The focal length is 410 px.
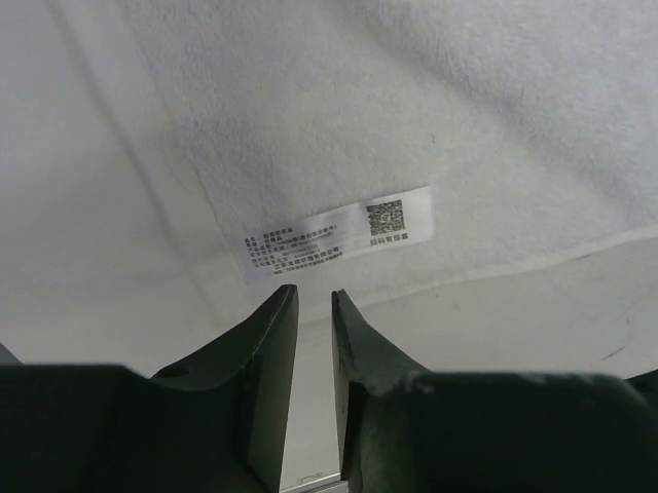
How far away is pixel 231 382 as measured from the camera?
0.064 m

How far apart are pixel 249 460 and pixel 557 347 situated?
0.254 m

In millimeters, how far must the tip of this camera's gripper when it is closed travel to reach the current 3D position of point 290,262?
39

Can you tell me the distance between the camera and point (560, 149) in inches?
6.99

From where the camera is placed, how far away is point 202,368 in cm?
7.5

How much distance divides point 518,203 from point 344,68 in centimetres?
10.5

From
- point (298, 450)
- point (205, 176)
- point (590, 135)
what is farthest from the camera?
point (298, 450)

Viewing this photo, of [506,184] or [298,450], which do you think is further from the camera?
[298,450]

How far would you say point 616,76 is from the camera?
16.4 centimetres

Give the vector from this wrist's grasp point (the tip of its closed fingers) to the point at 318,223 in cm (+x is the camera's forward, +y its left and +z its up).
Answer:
(2.6, -0.1, 2.9)

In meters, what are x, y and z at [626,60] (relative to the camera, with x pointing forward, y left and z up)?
(0.161, -0.121, 0.077)

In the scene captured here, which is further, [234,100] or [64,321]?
[64,321]

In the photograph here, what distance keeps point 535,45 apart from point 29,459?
18.3cm

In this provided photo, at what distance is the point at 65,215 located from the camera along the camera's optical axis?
0.503 feet

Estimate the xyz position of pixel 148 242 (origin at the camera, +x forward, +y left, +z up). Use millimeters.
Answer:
(166, 74, 3)

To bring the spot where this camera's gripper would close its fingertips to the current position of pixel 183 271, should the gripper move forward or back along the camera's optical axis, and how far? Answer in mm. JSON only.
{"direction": "forward", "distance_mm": 27}

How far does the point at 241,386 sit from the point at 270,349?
2.5 centimetres

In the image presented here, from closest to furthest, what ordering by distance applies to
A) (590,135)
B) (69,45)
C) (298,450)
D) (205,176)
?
(69,45) < (205,176) < (590,135) < (298,450)

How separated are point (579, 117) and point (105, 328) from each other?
0.755 ft

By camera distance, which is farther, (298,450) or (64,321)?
(298,450)

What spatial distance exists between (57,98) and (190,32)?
0.050 meters

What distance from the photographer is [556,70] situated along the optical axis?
15.8 centimetres

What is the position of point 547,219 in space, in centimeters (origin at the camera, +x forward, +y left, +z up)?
(19.9, -10.9, 1.6)

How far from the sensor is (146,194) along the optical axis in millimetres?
155

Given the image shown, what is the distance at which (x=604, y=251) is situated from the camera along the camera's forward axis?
0.218 metres

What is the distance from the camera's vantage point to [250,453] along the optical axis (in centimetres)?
6.6

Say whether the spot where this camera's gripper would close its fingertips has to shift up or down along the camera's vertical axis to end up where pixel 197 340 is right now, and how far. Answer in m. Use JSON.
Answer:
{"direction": "down", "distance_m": 0.027}
